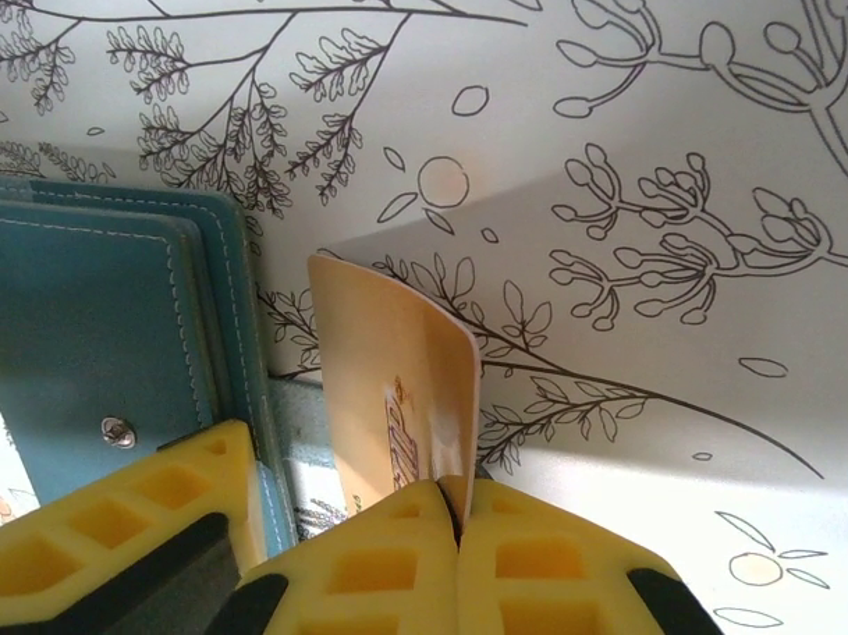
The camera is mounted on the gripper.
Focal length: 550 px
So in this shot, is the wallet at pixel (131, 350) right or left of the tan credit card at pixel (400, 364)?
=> Left.
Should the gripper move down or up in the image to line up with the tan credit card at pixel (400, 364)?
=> Up.
